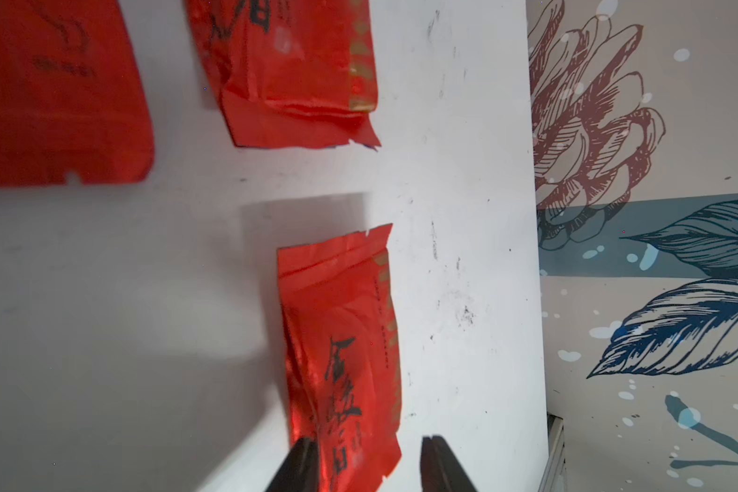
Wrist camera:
> Current distance from fingertips to the red foil tea bag near (344,384)? Answer in a sentence.
The gap between the jaw tips and the red foil tea bag near (344,384) is about 2.3 cm.
